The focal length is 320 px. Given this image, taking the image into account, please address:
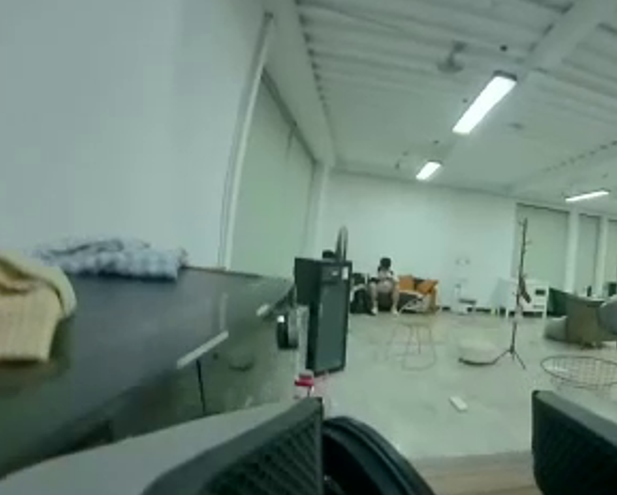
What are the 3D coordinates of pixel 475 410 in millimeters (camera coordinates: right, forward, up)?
(1174, 2048, -1269)

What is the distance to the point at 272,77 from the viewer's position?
2.841 metres

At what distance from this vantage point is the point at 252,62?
205.3cm

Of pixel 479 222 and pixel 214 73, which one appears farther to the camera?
pixel 479 222

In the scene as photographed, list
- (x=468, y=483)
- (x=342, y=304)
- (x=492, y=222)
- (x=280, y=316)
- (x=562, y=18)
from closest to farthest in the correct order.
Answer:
(x=280, y=316), (x=468, y=483), (x=562, y=18), (x=342, y=304), (x=492, y=222)

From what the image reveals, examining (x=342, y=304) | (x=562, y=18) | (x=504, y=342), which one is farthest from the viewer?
(x=504, y=342)

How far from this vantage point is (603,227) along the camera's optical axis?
4684 mm

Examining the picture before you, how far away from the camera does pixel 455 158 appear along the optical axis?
4.750 meters

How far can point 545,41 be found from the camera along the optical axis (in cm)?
163.0

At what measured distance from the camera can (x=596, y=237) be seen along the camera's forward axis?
4.774 metres

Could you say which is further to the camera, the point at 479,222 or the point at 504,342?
the point at 479,222

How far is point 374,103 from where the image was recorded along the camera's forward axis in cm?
356.4

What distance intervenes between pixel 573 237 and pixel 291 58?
600.7cm

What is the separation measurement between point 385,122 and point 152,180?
3.440 metres

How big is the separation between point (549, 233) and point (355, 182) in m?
4.097

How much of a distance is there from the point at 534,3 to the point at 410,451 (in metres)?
2.919

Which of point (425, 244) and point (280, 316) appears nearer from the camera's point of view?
point (280, 316)

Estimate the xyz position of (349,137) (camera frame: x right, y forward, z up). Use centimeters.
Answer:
(57.3, 493.6, 172.3)

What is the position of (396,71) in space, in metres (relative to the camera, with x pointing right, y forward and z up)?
(0.738, 2.776, 1.691)

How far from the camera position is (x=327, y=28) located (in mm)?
2380

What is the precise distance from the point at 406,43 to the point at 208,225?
6.728ft

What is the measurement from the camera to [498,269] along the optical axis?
17.928ft

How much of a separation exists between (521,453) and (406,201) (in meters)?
5.015
